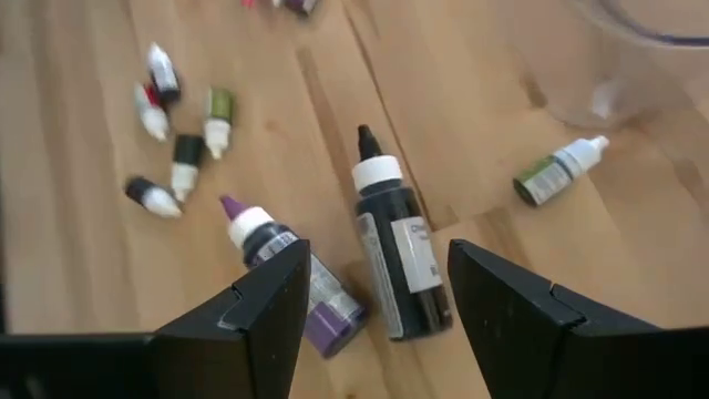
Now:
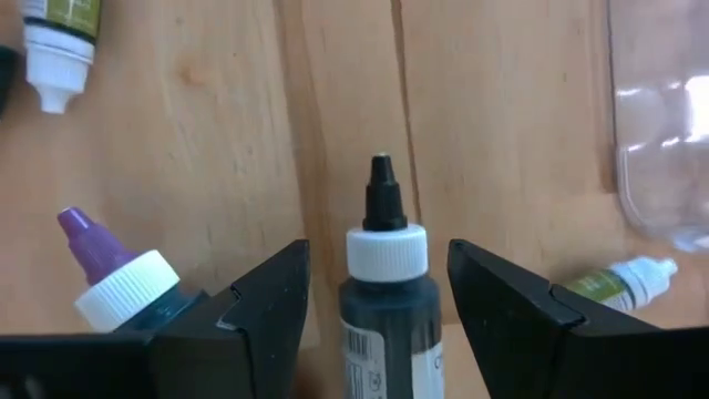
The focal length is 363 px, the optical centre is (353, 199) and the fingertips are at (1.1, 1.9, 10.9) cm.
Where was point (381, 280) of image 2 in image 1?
[371, 183]
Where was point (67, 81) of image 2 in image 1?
[220, 141]
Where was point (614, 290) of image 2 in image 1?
[546, 163]
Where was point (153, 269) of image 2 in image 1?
[257, 214]
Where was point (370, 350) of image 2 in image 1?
[368, 225]
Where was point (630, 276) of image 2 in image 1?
[563, 155]
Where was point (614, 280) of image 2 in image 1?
[549, 159]
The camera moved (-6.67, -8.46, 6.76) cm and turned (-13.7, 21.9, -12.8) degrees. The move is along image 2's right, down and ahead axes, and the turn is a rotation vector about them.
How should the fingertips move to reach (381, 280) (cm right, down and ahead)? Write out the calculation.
In image 1: (371, 183)
Lens distortion: small
Corrected for the turn = (371, 183) rotated by (13.7, -21.9, 12.8) degrees = (240, 78)
Shift in y = 78 - 280 = -202 px
Pixels from centre = 78 - 199 = -121 px
Depth = (focal length · move down - pixels from centre · move ahead) / shift = (363 · (-8.46) - (-121) · 6.76) / (-202) = (-3070.98 - (-817.96)) / (-202) = -2253.02 / (-202) = 11.2 cm
Right of the camera = (x - centre x) · depth / focal length = (381 - 353) · 11.2 / 363 = 0.9 cm
Down from the camera = (y - centre y) · depth / focal length = (280 - 199) · 11.2 / 363 = 2.5 cm
Offset = (right, down, depth) - fingertips = (0.9, 2.5, 11.2) - (1.1, 1.9, 10.9) = (-0.2, 0.6, 0.3) cm
Is that point where the fingertips would close? yes
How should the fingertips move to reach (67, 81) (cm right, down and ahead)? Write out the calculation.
In image 1: (220, 141)
Lens distortion: small
Corrected for the turn = (220, 141) rotated by (13.7, -21.9, 12.8) degrees = (38, -43)
Shift in y = -43 - 81 = -124 px
Pixels from centre = -43 - 199 = -242 px
Depth = (focal length · move down - pixels from centre · move ahead) / shift = (363 · (-8.46) - (-242) · 6.76) / (-124) = (-3070.98 - (-1635.92)) / (-124) = -1435.06 / (-124) = 11.6 cm
Right of the camera ≈ -9.3 cm
Down from the camera ≈ -3.8 cm
Offset = (right, down, depth) - fingertips = (-9.3, -3.8, 11.6) - (1.1, 1.9, 10.9) = (-10.4, -5.7, 0.7) cm
Is that point where the fingertips would close? no
